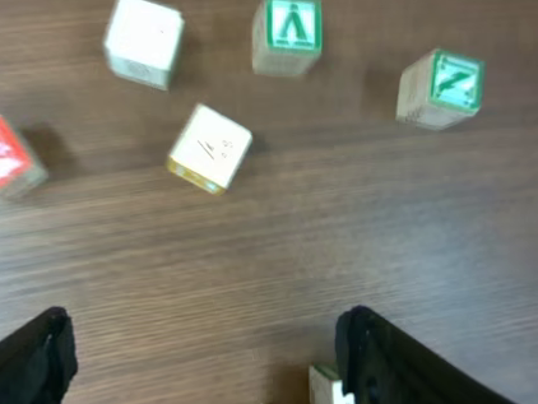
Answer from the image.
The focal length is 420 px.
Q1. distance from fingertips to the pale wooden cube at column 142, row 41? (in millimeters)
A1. 151 millimeters

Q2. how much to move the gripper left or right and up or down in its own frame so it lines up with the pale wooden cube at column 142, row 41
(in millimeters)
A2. 34 millimeters to the left and 45 millimeters up

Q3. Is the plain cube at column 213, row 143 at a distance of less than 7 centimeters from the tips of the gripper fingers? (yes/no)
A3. no

